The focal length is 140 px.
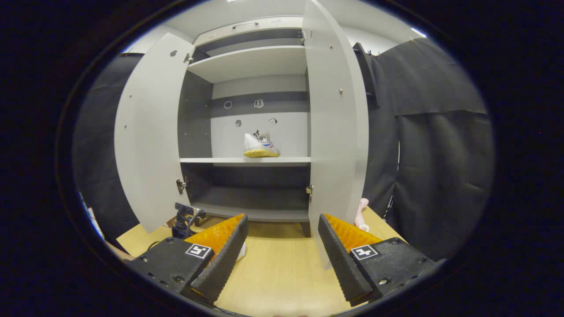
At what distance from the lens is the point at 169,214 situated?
1.087 ft

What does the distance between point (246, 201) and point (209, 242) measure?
435mm

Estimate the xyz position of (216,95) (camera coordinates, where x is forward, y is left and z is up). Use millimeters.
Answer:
(615, 357, 402)

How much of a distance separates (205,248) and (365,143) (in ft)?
0.553

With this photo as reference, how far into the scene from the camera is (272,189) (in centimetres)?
62.2

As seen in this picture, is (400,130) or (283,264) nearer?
(283,264)

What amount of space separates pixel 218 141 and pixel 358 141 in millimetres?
689

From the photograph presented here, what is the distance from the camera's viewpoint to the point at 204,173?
58.8 centimetres

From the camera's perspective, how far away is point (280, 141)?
654 millimetres

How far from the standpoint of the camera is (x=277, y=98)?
608 mm

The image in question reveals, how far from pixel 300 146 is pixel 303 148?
1.6 cm

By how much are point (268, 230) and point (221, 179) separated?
0.384 m

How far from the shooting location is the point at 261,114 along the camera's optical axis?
2.072ft

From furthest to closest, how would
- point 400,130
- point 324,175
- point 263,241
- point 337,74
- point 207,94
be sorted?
point 400,130, point 207,94, point 263,241, point 324,175, point 337,74

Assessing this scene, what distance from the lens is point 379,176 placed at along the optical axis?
2.767 feet

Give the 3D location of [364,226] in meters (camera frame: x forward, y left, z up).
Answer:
(0.446, -0.328, -0.295)

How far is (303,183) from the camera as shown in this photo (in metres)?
0.651

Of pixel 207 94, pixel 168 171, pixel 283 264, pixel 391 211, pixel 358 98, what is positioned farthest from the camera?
pixel 391 211

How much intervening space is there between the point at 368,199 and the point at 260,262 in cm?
92.0

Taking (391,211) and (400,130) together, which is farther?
(391,211)

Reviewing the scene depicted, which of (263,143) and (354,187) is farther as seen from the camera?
(263,143)

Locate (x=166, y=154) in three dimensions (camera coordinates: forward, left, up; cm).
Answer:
(34.8, 38.6, 2.9)

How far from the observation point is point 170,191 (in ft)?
1.170
